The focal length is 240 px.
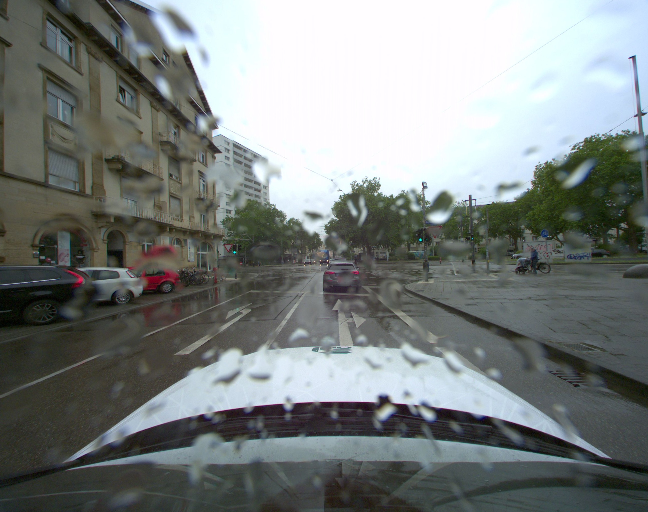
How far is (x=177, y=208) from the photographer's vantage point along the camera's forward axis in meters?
23.1

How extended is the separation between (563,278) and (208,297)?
2093 cm

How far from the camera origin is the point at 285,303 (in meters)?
8.55

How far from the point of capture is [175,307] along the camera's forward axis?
12.8m

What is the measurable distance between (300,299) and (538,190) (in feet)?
259

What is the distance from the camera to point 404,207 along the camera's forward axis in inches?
2158

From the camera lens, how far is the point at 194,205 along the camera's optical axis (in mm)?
25848

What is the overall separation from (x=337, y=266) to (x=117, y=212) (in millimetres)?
14854

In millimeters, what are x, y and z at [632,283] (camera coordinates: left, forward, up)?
(-10606, 8462, -1001)

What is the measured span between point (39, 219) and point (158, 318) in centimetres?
747

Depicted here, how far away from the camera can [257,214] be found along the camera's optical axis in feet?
238

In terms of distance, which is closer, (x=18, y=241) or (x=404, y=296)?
(x=404, y=296)

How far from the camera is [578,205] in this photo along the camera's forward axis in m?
40.1

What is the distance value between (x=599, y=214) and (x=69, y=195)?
72.0 m

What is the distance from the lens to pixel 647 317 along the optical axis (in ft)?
15.3

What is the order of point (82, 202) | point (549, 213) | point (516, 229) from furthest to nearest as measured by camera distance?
1. point (516, 229)
2. point (549, 213)
3. point (82, 202)

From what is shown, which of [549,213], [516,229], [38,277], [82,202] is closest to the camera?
[38,277]

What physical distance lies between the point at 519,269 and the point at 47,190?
91.1 ft

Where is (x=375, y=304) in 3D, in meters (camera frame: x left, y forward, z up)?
(-1.55, 7.99, -1.61)

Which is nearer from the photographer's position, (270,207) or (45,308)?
(45,308)

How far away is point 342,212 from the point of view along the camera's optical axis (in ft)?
185

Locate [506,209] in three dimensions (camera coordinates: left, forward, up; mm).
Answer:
(-49950, 67955, 12491)

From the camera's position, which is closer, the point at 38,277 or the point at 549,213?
the point at 38,277
